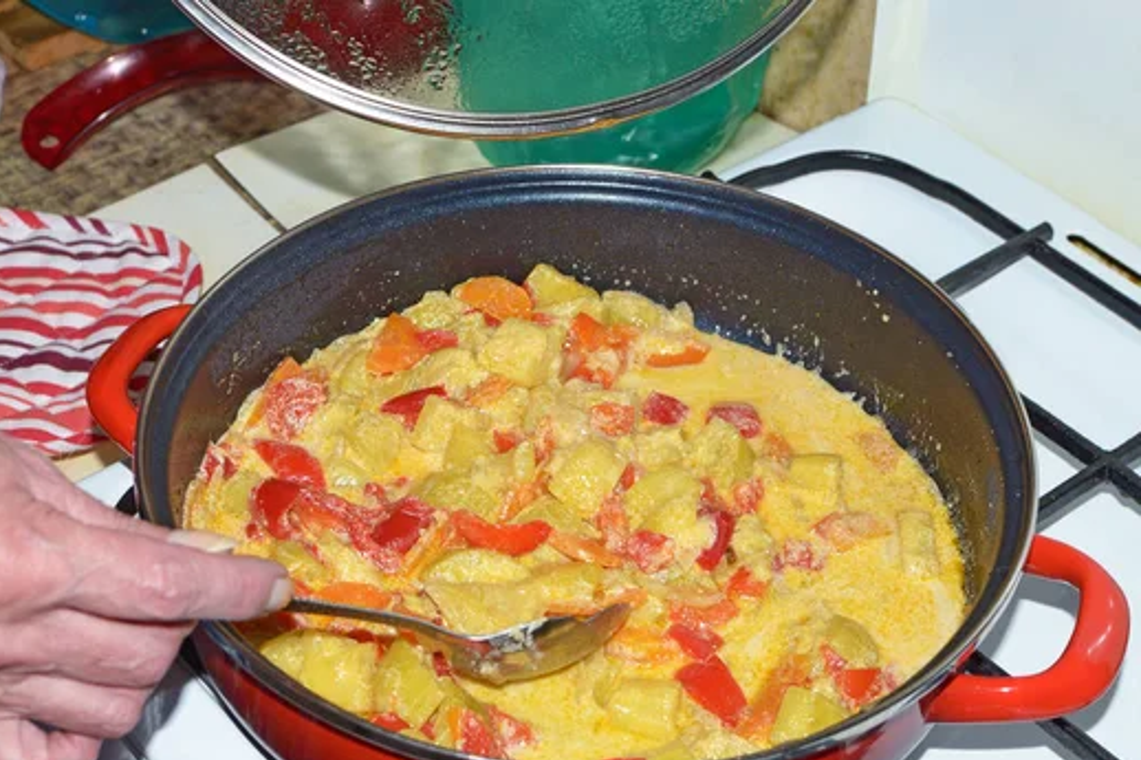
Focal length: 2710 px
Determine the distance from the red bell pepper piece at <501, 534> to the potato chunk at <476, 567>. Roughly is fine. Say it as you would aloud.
one inch
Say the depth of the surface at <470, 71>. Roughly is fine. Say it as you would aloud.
thirty-six inches
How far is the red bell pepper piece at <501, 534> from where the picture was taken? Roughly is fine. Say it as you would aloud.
thirty-four inches
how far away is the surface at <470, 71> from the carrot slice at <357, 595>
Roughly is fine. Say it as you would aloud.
seven inches
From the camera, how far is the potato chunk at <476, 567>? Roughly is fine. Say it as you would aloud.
thirty-three inches
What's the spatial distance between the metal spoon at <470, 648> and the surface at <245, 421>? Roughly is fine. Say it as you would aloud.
six inches
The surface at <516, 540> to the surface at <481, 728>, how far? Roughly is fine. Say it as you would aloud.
three inches
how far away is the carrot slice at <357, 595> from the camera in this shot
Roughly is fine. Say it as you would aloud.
thirty-three inches
